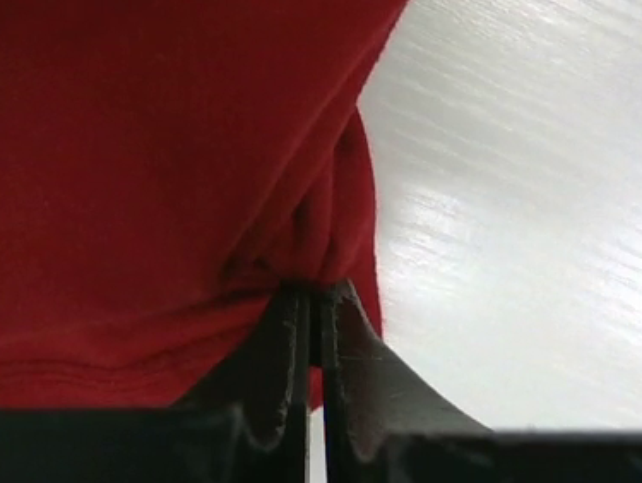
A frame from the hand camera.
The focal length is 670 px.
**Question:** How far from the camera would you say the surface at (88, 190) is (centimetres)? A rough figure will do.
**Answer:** It's about 13 cm away.

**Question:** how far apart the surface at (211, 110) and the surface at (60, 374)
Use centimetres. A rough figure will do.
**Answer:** Roughly 8 cm.

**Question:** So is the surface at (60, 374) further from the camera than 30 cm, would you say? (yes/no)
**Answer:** No

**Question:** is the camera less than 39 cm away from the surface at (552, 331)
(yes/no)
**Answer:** Yes

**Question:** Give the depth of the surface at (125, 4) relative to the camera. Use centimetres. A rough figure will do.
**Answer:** The camera is 12 cm from the surface at (125, 4).

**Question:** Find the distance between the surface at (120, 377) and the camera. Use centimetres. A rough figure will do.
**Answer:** About 17 cm from the camera.

